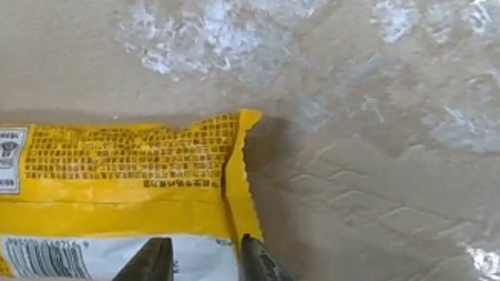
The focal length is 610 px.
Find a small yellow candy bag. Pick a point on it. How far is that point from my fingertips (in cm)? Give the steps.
Where the fingertips would meet: pixel (204, 251), depth ~ 14.9 cm
Small yellow candy bag: pixel (36, 200), depth ~ 19.6 cm
Forward = object depth - fingertip depth = 19.6 - 14.9 = 4.7 cm
Right of the fingertips ~ -5.5 cm
Down from the fingertips ~ -1.1 cm
Total distance = sqrt(forward**2 + right**2 + down**2) = sqrt(4.7**2 + (-5.5)**2 + (-1.1)**2) = 7.3 cm
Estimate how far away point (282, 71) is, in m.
0.191
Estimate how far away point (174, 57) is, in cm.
19.8
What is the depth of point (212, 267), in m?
0.194
